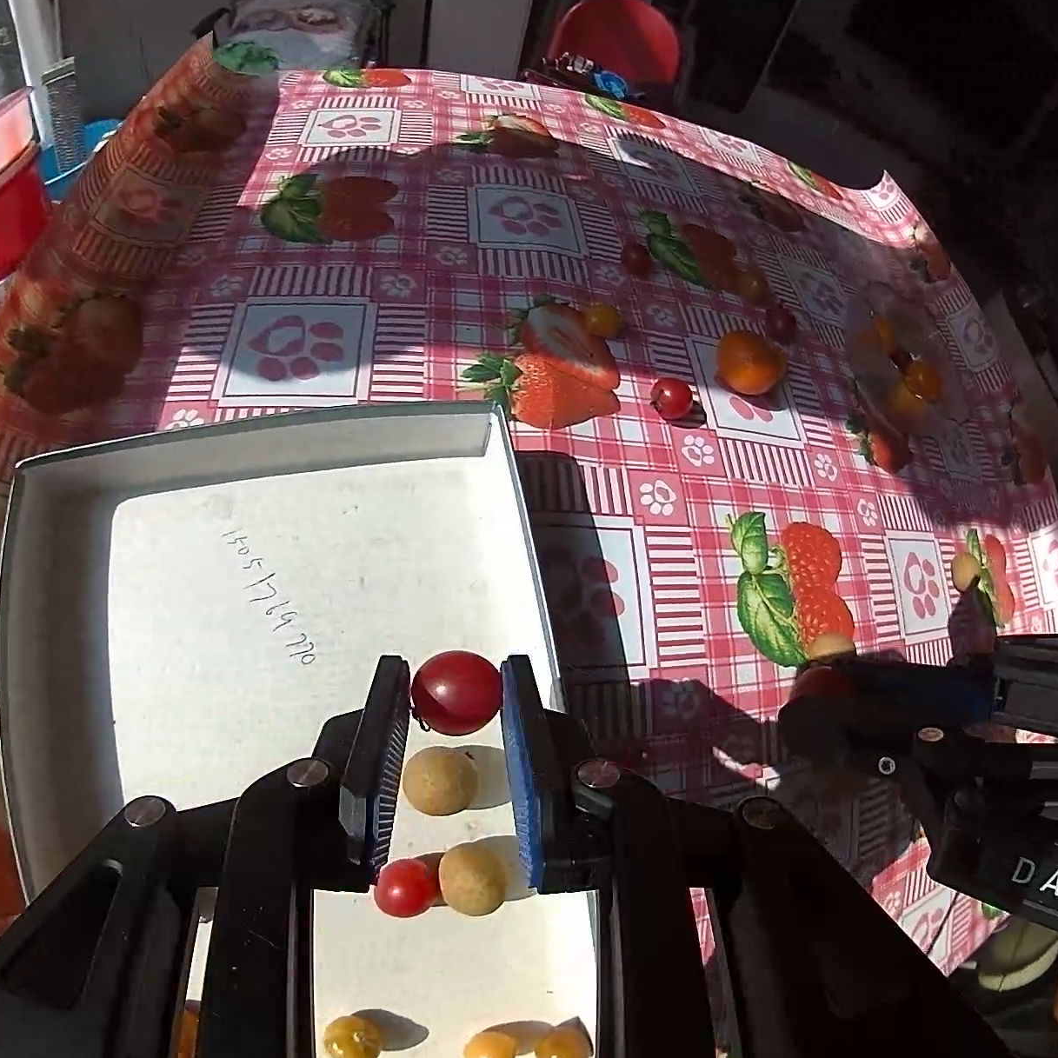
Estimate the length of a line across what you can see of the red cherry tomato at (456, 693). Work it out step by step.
True size ≈ 1.9 cm
Edges: (456, 650), (456, 735)
Size in the image = 735 − 650 = 85 px
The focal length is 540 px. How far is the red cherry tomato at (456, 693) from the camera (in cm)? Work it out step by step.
Depth = focal length × true size / size in the image = 540 × 1.9 / 85 = 12.1 cm
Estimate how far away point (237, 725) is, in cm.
18.1
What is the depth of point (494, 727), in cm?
19.4
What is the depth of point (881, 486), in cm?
26.7
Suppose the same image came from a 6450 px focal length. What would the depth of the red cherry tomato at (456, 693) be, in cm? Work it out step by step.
Depth = focal length × true size / size in the image = 6450 × 1.9 / 85 = 144.2 cm
